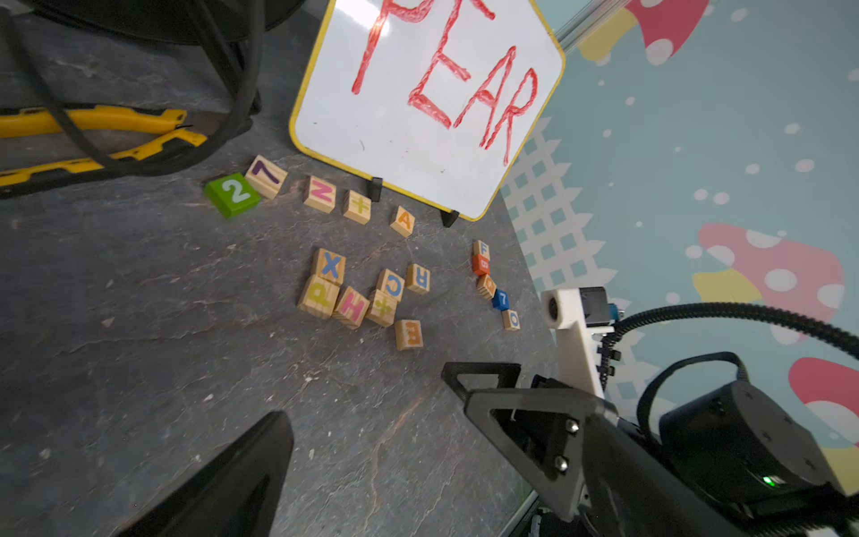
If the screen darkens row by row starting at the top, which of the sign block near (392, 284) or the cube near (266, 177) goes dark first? the cube
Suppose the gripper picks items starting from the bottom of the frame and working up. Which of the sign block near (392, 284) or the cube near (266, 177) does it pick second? the cube
